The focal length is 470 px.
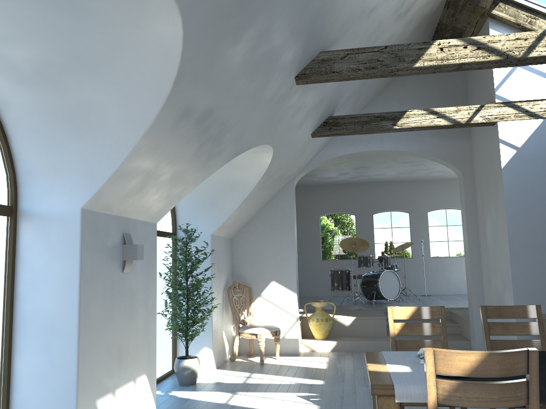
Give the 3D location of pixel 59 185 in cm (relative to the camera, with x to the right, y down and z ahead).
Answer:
(-151, -14, 335)

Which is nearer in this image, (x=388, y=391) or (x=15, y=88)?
(x=388, y=391)

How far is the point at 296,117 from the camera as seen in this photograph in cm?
532

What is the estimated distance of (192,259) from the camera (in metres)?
5.72

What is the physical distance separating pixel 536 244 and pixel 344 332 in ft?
11.0

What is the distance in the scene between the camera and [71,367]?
3.19 m

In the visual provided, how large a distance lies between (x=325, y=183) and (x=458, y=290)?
4.28 metres

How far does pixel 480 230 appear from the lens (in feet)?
22.8

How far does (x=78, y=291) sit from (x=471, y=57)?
3722mm

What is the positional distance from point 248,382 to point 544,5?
5.86 meters

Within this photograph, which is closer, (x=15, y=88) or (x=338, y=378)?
(x=15, y=88)

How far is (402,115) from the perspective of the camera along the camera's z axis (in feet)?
20.2

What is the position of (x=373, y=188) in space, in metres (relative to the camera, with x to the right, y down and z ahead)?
(2.65, -0.43, 12.46)

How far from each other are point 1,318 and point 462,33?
6.61 meters

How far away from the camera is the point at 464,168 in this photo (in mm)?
7168

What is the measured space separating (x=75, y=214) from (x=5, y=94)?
910 millimetres

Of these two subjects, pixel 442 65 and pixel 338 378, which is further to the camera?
pixel 338 378

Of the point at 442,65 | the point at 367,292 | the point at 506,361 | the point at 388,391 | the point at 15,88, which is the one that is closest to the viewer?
the point at 506,361

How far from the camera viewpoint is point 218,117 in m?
3.82

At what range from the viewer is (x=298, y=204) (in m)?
12.7

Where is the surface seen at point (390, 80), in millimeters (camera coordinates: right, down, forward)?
(1818, -1934, 7344)

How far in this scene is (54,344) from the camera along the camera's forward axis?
322 cm

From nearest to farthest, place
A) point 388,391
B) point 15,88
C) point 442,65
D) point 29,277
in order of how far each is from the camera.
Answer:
point 388,391, point 15,88, point 29,277, point 442,65
